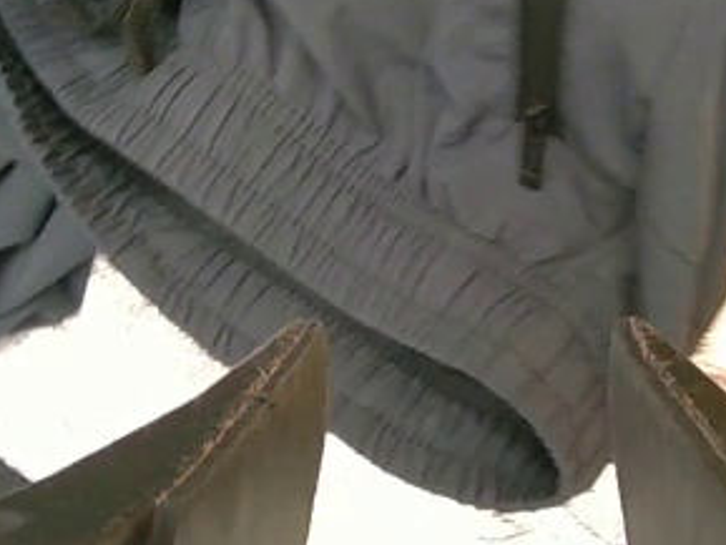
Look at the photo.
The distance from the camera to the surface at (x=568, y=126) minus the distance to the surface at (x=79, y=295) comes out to -11.5 cm.
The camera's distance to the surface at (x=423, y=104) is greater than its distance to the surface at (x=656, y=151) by 5.4 cm.
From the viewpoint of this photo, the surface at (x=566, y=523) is 28.6 cm away.
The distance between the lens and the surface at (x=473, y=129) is 25.9 cm.
